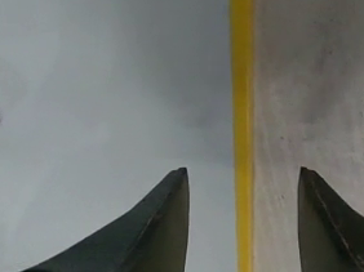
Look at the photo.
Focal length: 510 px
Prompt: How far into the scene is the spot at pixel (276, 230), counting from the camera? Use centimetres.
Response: 19.4 centimetres

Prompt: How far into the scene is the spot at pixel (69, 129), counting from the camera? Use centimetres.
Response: 19.2 centimetres

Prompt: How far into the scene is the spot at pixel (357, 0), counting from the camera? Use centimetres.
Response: 12.1 centimetres

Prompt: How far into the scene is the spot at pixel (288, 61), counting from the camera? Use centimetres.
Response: 14.0 centimetres

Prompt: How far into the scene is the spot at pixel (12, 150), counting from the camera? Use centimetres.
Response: 21.2 centimetres

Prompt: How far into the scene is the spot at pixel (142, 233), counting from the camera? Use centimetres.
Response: 9.8 centimetres

